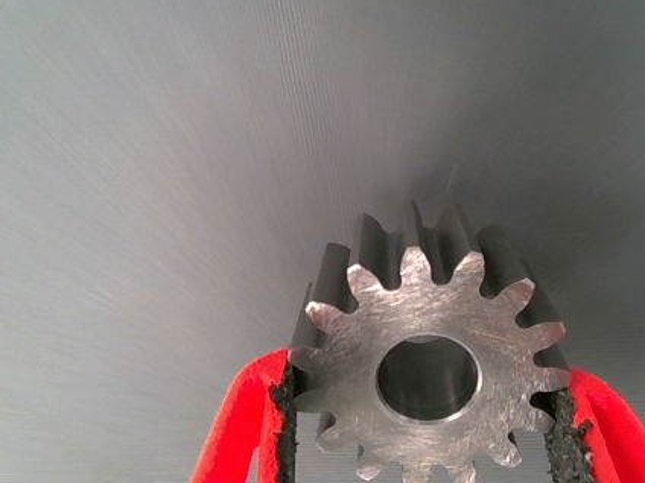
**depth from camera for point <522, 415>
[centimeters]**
8.7

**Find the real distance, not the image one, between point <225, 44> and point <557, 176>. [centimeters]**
6.8

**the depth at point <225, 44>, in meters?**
0.112

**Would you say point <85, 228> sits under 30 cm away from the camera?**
Yes

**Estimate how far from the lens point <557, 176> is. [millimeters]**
112

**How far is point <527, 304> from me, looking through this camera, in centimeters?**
8.7

